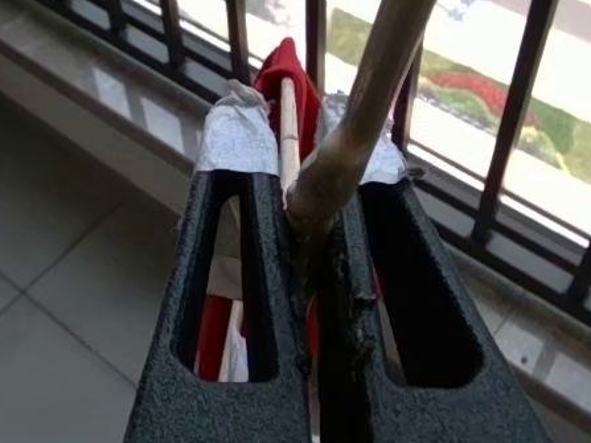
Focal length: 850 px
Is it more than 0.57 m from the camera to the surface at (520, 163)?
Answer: yes
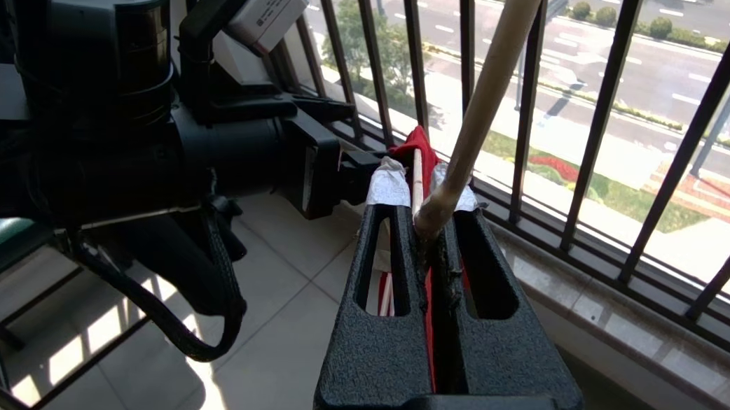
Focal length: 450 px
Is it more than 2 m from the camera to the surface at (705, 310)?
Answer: no
